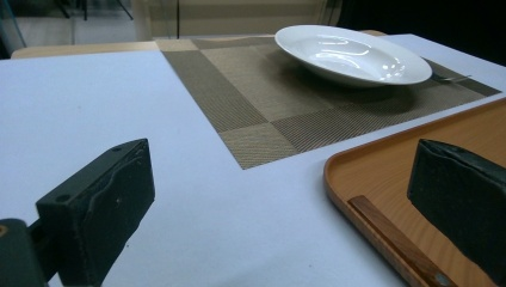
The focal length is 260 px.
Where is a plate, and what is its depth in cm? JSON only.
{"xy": [353, 57], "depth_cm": 41.4}
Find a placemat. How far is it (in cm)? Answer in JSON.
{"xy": [279, 113], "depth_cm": 27.5}
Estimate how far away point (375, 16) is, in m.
1.389
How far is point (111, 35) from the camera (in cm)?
224.1
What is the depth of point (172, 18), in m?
1.373
